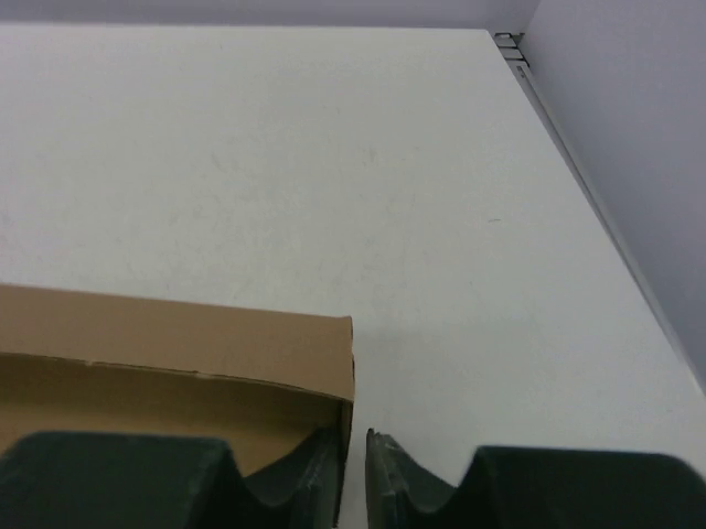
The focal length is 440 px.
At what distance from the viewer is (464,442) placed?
330 millimetres

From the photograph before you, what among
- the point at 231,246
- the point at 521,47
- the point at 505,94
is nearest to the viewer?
the point at 231,246

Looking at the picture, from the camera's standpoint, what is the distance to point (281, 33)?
0.561m

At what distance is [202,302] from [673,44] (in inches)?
20.51

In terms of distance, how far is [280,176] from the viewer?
440 mm

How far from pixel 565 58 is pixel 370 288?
0.445m

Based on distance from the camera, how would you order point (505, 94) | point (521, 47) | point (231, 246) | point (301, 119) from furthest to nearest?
point (521, 47), point (505, 94), point (301, 119), point (231, 246)

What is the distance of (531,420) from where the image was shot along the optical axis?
34.6cm

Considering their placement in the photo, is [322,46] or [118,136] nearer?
[118,136]

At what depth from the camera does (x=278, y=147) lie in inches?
18.11

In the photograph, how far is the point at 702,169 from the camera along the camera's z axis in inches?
16.50

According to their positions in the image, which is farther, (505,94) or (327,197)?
(505,94)

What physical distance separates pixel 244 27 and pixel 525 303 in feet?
1.582

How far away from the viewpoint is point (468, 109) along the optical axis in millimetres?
535

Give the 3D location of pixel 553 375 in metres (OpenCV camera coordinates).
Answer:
(0.173, 0.096, 0.368)

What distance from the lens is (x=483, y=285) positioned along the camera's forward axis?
0.406 m

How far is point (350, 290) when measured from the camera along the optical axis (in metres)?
0.384

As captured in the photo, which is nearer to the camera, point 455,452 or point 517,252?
point 455,452

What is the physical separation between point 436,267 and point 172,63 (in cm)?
38.7

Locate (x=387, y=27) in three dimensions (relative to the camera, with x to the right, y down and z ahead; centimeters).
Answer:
(5.3, -33.9, 61.9)

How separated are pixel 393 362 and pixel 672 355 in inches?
10.39

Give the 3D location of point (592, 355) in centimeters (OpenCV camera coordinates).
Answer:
(21.6, 8.2, 38.3)

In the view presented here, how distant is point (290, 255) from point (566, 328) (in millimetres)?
260
